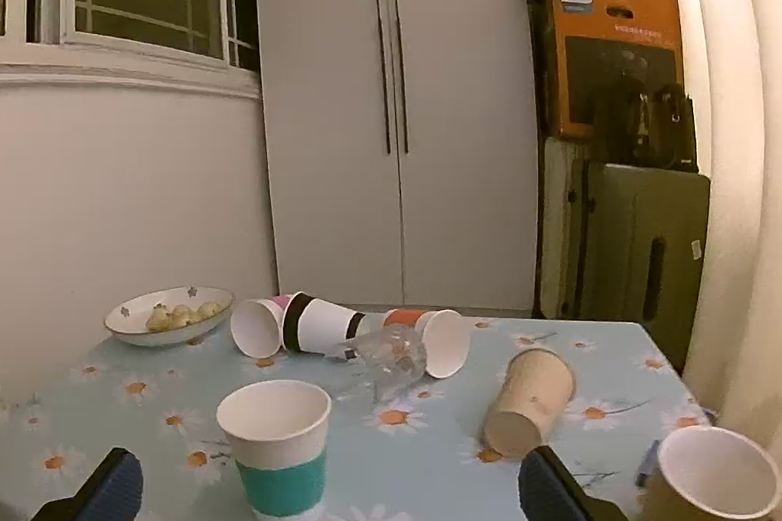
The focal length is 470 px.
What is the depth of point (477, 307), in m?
1.710
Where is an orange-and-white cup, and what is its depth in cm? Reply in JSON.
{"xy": [445, 332], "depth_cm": 49.4}
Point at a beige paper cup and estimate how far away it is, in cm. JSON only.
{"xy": [539, 388], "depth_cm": 35.9}
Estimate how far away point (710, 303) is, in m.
0.926
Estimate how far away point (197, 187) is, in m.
1.354
